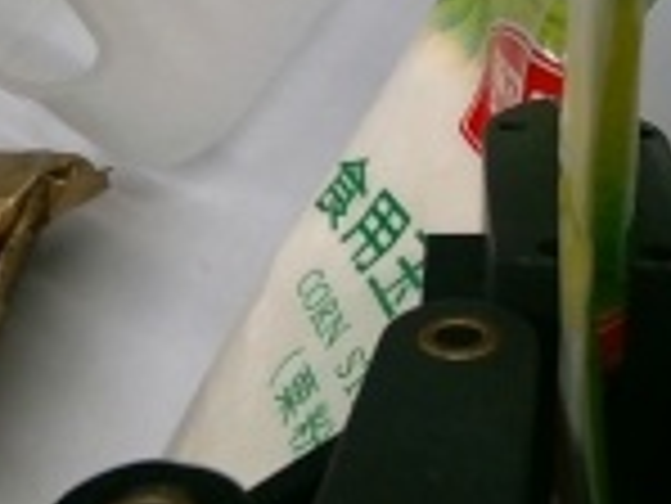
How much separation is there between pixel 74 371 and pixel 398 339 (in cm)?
17.9

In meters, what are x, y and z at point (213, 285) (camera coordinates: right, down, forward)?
(-0.027, 0.007, 0.237)

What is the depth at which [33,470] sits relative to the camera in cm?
23.5

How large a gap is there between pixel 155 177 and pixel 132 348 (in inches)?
1.75

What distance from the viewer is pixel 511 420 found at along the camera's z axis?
2.59 inches

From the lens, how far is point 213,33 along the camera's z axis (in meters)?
0.219

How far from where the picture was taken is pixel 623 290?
80mm

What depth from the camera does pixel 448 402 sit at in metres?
0.068

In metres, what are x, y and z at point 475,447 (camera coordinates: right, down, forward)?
(0.009, 0.012, 0.064)

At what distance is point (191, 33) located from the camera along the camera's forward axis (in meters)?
0.213

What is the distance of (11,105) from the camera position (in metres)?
0.282

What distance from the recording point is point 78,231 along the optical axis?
0.843ft

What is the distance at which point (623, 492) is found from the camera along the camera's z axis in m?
0.080

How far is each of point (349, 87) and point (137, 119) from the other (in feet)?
0.175

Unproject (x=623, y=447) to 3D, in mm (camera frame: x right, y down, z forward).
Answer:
(24, 16, 79)
